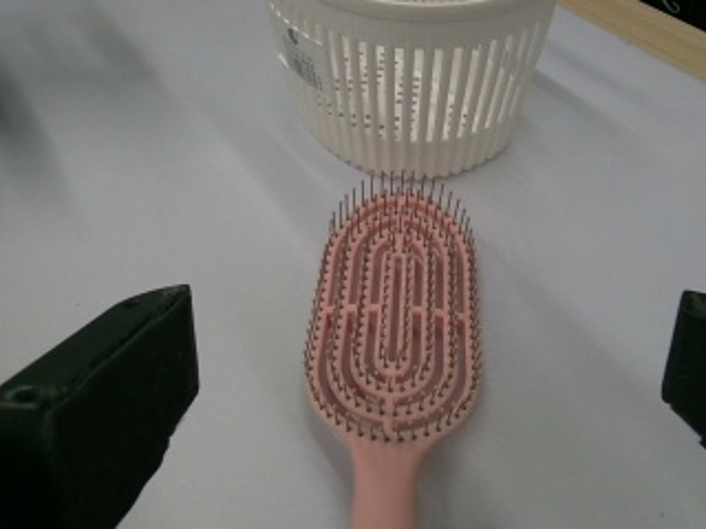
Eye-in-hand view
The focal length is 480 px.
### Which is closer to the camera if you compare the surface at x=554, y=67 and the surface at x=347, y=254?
surface at x=347, y=254

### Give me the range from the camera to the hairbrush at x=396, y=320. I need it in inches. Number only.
8.0

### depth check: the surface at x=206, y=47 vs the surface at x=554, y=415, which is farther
surface at x=206, y=47

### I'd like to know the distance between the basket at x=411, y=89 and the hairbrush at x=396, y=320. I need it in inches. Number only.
4.0

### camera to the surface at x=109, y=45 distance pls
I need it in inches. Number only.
14.2

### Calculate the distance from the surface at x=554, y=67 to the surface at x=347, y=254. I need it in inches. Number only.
8.4

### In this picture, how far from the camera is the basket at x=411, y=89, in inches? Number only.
8.3

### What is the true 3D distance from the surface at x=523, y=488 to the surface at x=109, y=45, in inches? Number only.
15.5

